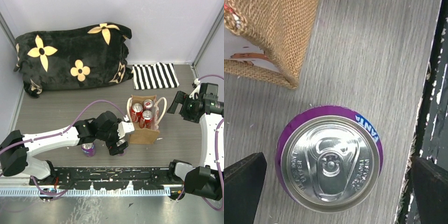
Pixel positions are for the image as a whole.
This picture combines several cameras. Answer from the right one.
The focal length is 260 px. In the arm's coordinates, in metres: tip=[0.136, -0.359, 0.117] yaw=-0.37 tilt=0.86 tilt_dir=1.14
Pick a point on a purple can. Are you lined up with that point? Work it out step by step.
Purple can: pixel (330, 163)
Where the gripper would land if lowered vertically: (337, 160)
Offset right in the image ≈ -0.005 m
Offset up in the image ≈ 0.000 m
Image right, in the arm's axes = (cos(yaw), sin(yaw)) = (cos(-0.37), sin(-0.37)) = (0.932, -0.362)
Image up, in the arm's axes = (-sin(yaw), cos(yaw)) = (0.362, 0.932)
Move = offset right · image right + offset up · image up = -0.005 · (0.932, -0.362) + 0.000 · (0.362, 0.932) = (-0.005, 0.002) m
Goal = tip + move = (0.136, -0.359) + (-0.005, 0.002) = (0.131, -0.357) m
Length of the move = √((-0.005)² + 0.002²) = 0.005 m
Lined up (within 0.02 m)? 0.005 < 0.02, so yes
